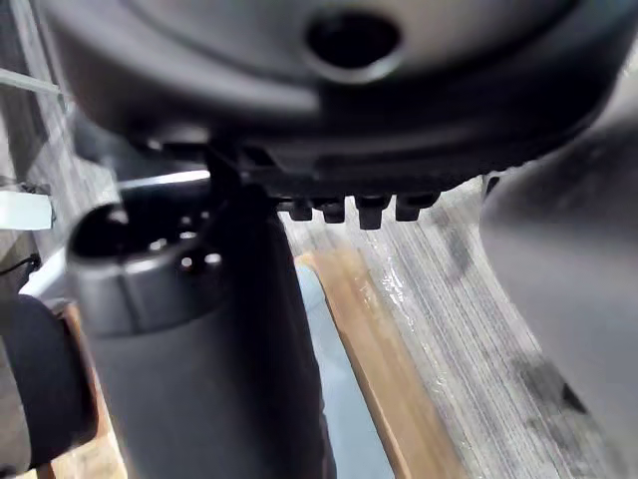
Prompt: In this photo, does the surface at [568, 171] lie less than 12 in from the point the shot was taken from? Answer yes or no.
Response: yes

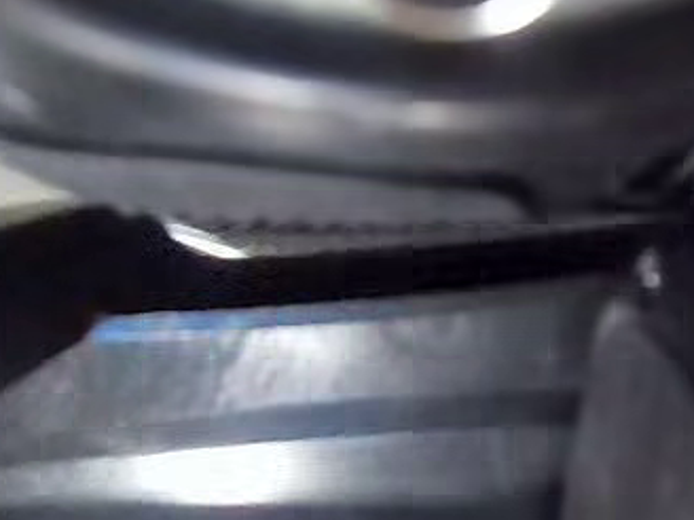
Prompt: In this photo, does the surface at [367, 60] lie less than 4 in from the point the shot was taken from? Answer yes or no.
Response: yes

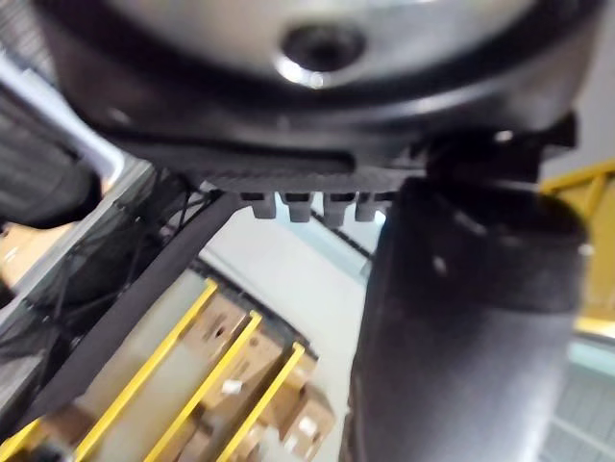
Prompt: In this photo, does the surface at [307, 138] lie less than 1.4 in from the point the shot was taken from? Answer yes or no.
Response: no

